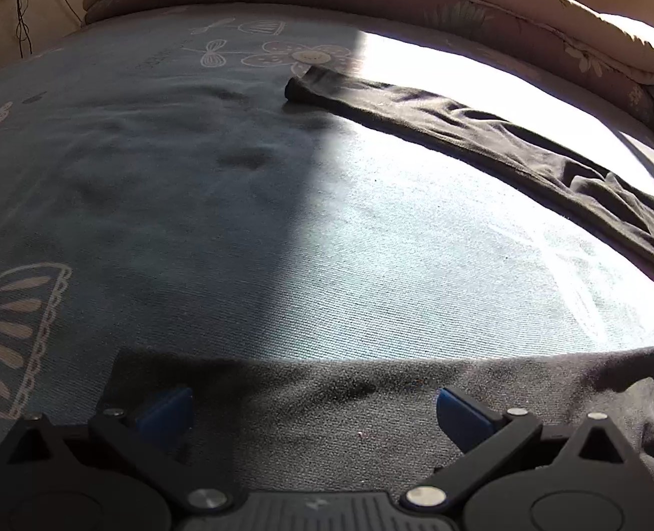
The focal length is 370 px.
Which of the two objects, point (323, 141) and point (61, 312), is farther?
point (323, 141)

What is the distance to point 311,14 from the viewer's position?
0.665 metres

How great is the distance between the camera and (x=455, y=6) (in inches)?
27.53

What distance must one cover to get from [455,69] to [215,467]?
595 millimetres

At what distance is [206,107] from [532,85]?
567 mm

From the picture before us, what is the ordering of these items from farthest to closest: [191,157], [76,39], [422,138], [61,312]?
[76,39] → [422,138] → [191,157] → [61,312]

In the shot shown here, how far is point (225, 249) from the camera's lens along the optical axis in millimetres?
212

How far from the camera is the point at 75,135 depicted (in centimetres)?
29.0

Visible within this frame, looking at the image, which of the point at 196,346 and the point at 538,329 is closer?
the point at 196,346

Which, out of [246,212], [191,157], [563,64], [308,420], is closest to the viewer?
[308,420]

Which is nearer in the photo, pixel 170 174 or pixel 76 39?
pixel 170 174

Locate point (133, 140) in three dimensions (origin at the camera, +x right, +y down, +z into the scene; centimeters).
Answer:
(-16.7, -11.4, 28.4)

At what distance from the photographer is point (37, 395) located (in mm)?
141

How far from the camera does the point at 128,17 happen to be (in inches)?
27.99

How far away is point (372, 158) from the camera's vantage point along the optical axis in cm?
28.8

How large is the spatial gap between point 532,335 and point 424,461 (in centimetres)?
10.4

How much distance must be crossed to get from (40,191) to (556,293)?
0.395 meters

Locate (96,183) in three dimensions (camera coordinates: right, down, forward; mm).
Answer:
(-175, -67, 243)

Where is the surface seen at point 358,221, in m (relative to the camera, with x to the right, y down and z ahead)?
(0.020, -0.028, 0.238)

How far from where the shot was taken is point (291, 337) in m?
0.179

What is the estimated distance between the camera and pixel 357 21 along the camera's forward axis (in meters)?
0.651

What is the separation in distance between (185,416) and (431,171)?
0.251 metres

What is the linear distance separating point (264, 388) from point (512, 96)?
541 millimetres
